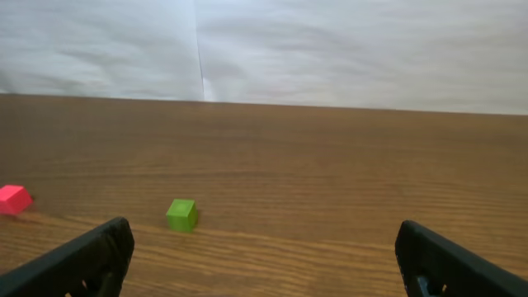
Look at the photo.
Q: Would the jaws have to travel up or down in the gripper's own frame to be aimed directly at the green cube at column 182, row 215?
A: In the gripper's frame, pointing straight at the green cube at column 182, row 215 requires the gripper to move down.
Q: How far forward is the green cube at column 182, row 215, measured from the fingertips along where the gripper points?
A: The fingertips would come level with the green cube at column 182, row 215 after a forward move of 158 mm.
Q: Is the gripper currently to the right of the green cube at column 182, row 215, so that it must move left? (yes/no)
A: yes
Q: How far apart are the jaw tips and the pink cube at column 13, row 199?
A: The distance from the fingertips to the pink cube at column 13, row 199 is 402 mm.
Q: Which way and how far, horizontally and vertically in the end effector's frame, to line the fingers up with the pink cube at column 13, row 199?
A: In gripper coordinates, pointing the fingers straight at the pink cube at column 13, row 199 calls for a shift of 322 mm to the left and 143 mm down.
